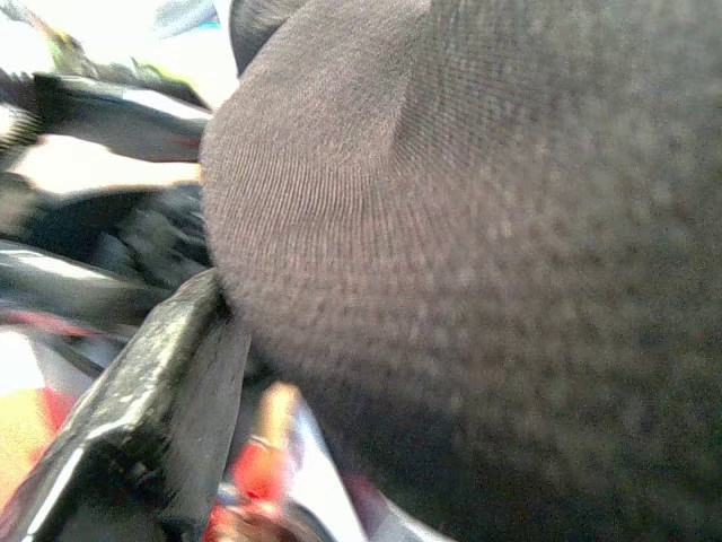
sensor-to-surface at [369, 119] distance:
3 inches
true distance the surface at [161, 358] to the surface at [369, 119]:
2 inches
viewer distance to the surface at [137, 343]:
3 inches
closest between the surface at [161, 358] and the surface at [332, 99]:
the surface at [161, 358]
